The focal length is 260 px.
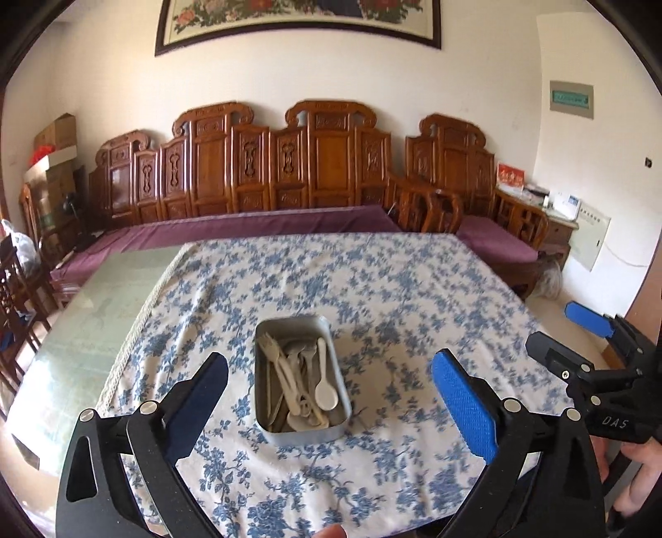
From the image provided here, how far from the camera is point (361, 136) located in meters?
1.289

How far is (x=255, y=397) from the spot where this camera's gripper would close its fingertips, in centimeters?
22.9

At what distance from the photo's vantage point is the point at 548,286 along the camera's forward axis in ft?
4.458

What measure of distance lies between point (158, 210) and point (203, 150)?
473 mm

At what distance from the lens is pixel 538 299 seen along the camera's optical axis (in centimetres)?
136.0

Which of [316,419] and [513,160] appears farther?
[513,160]

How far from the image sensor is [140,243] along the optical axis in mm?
1057

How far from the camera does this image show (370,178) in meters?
1.388

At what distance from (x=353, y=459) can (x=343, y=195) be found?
4.422 ft

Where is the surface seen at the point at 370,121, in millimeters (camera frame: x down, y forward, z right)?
(-925, 1254, 231)

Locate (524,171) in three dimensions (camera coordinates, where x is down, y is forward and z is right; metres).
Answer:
(-0.837, 1.387, 1.478)

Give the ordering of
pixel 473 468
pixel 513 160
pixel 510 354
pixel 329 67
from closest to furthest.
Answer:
pixel 473 468 → pixel 510 354 → pixel 329 67 → pixel 513 160

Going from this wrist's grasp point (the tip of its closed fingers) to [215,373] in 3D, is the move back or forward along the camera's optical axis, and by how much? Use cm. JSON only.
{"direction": "back", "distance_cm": 3.0}

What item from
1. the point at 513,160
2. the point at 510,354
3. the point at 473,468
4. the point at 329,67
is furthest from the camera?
the point at 513,160

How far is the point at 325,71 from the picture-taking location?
1104mm

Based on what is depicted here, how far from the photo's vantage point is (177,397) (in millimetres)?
75

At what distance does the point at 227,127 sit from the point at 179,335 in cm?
126.4

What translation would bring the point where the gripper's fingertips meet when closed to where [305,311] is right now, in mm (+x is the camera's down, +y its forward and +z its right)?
(27, 399, -51)

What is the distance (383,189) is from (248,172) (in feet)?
2.600

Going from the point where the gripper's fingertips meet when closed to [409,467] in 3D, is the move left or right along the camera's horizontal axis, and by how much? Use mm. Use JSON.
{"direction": "right", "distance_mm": 107}

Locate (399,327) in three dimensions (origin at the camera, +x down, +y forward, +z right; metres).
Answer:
(0.093, 0.494, 0.138)

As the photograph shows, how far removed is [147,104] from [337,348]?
1814mm

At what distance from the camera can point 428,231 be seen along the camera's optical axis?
98.0 centimetres

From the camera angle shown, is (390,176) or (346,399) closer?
(346,399)

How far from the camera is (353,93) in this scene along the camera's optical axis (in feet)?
3.904

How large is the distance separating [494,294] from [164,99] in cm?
193.9

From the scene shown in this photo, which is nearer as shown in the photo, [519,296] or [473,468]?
[473,468]
